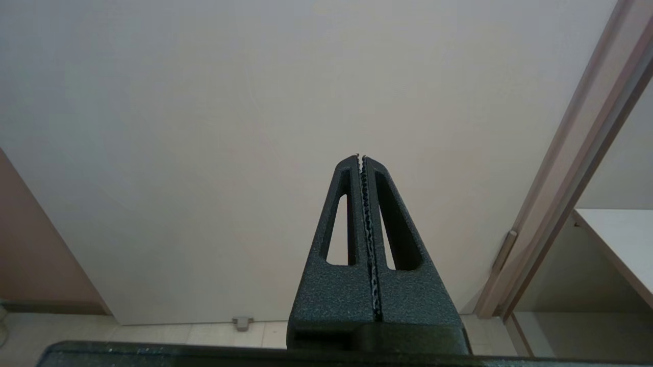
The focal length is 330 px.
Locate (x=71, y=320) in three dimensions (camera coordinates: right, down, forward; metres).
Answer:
(-0.689, 0.363, 0.869)

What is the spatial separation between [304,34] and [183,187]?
33.7 cm

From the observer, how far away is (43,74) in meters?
0.456

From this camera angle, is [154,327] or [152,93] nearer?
[152,93]

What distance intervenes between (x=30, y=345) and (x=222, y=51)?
93.7 centimetres

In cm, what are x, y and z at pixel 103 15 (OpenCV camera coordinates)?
(-28.6, -21.6, 41.2)

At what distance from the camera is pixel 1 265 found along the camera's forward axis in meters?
0.795

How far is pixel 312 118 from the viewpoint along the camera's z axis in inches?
19.66

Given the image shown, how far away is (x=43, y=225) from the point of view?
2.332 feet

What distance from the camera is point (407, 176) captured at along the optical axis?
0.567 meters

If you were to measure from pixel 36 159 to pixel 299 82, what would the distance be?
465mm

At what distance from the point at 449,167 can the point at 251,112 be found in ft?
1.100

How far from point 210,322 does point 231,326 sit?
0.057 m

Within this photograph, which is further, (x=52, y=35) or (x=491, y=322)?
(x=491, y=322)

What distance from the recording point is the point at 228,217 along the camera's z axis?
0.621m

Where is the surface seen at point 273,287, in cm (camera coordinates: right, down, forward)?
(-12.8, 23.6, 75.4)

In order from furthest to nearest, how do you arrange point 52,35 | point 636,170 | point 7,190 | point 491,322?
point 491,322, point 7,190, point 636,170, point 52,35

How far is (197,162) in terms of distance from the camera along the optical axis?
547 millimetres

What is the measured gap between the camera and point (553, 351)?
69.8cm

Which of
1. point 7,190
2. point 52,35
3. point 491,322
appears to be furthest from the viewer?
point 491,322

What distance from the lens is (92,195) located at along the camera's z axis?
1.925 feet

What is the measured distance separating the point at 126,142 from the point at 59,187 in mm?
177

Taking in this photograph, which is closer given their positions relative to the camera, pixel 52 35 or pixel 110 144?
pixel 52 35
